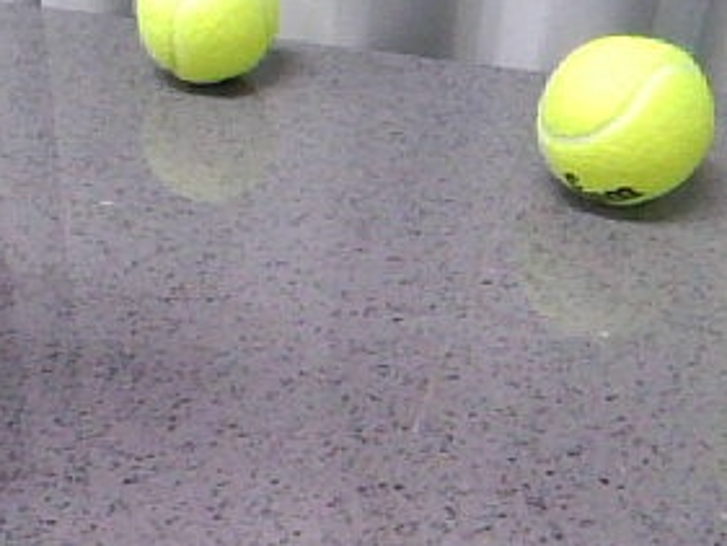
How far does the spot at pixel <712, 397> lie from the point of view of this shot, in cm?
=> It's roughly 43 centimetres from the lens.
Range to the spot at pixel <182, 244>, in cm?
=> 50 centimetres.
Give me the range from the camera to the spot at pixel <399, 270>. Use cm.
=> About 49 centimetres from the camera.
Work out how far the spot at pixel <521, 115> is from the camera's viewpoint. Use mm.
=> About 618 millimetres.
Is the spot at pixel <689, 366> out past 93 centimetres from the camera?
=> No.
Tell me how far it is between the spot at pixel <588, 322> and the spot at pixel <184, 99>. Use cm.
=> Straight line: 24 centimetres.
